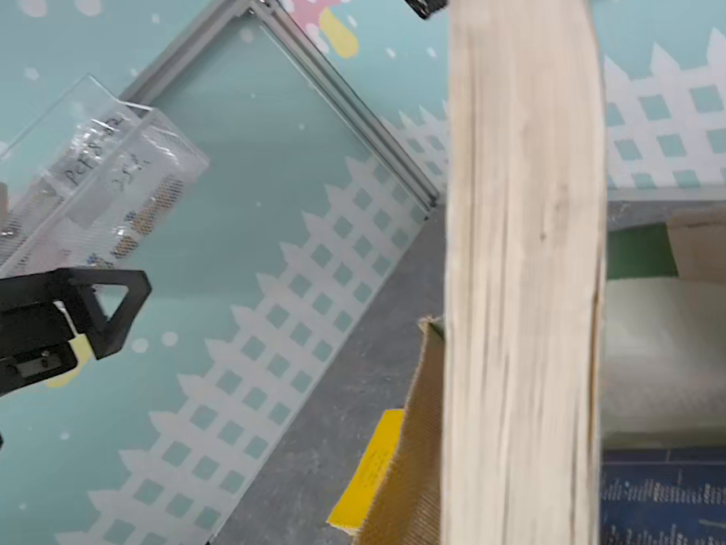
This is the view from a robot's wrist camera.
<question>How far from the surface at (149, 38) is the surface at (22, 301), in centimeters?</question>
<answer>It's about 54.4 centimeters.</answer>
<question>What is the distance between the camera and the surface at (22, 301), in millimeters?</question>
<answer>The depth is 418 millimeters.</answer>
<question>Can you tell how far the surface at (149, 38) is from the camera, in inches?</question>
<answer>It's 33.9 inches away.</answer>
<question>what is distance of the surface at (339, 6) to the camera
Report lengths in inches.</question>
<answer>Somewhere near 32.3 inches.</answer>
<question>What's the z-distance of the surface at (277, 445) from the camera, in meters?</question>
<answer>0.876 meters or so.</answer>
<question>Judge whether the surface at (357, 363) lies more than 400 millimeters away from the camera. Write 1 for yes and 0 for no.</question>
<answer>1</answer>
